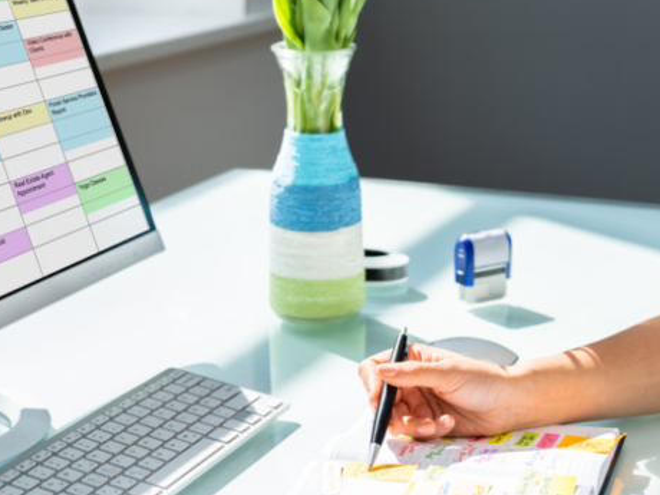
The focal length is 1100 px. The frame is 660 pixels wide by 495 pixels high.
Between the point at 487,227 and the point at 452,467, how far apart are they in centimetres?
68

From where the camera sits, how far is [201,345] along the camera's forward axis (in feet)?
3.93

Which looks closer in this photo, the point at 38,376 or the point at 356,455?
the point at 356,455

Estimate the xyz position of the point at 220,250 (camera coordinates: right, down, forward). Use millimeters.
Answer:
(-148, 3, 1491)

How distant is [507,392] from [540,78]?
80.9 inches

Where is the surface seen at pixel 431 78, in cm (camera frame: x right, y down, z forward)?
(29, -48, 306)

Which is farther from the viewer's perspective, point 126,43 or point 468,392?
point 126,43

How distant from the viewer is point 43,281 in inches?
40.4

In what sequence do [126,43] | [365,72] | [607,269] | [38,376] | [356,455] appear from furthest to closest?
[365,72] > [126,43] > [607,269] > [38,376] > [356,455]

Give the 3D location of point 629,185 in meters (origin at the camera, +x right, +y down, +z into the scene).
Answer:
(0.80, -0.16, 2.90)

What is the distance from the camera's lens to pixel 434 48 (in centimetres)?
303

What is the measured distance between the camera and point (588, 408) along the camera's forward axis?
40.0 inches

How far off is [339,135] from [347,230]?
0.35 feet

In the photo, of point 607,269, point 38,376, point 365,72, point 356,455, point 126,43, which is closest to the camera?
point 356,455

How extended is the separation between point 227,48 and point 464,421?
1.67 meters

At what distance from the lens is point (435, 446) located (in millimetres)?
973

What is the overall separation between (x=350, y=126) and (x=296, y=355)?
84.2 inches

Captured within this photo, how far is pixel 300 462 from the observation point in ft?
3.13

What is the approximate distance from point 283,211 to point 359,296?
0.14 meters

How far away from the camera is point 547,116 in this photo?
2.95 meters

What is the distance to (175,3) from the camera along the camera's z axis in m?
2.55

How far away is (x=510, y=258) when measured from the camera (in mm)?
1325
